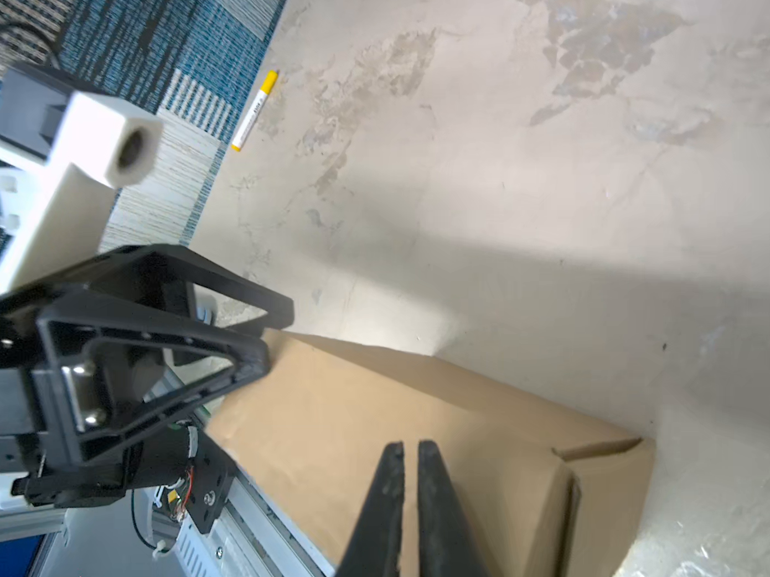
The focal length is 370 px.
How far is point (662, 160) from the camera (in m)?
0.248
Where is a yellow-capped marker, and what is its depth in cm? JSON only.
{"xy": [273, 75], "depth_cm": 62.9}
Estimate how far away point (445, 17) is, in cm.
42.0
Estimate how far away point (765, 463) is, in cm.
18.2
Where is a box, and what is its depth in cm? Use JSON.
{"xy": [549, 472], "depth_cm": 9.5}
